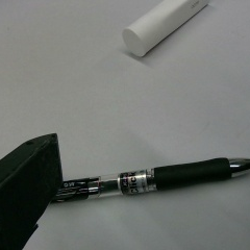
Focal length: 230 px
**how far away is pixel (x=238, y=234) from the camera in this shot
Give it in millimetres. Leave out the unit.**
100

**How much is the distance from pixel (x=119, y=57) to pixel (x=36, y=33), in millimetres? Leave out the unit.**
112

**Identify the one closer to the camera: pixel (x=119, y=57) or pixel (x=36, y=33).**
pixel (x=119, y=57)

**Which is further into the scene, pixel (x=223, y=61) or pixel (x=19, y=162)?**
pixel (x=223, y=61)

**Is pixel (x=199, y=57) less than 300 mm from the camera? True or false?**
True.

